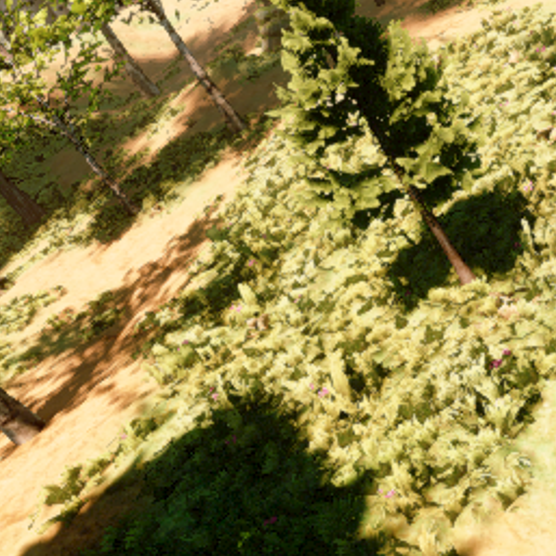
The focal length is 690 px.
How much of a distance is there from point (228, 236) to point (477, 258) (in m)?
6.70

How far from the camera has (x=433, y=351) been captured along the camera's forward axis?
6308 mm

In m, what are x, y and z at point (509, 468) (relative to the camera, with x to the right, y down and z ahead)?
(1.73, 1.41, 4.89)

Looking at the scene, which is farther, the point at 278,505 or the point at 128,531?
the point at 128,531

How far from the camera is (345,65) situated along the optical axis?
18.3 ft

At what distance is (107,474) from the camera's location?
758cm

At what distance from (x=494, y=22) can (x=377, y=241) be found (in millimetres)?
6530

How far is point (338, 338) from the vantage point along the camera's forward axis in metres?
7.50

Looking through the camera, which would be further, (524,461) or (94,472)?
(94,472)

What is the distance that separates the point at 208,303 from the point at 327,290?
2.74m

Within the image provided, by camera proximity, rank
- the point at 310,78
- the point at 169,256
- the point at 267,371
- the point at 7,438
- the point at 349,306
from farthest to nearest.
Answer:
the point at 169,256 > the point at 7,438 > the point at 349,306 > the point at 267,371 > the point at 310,78

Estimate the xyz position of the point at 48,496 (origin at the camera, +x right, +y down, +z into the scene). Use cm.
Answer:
(-226, 224, 762)

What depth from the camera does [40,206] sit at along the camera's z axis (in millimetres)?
23259

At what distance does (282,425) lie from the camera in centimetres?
658

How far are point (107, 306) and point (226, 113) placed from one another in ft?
20.5

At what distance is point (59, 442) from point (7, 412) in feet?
3.39

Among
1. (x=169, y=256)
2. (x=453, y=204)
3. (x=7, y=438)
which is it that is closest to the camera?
(x=453, y=204)

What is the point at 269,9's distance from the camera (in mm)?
24439

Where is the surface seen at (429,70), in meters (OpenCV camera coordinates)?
(1.31, -1.76, 5.72)

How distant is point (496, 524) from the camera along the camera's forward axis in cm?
469

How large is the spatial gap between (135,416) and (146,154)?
14.7m

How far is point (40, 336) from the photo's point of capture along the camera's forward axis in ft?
46.9

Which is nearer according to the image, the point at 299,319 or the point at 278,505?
the point at 278,505
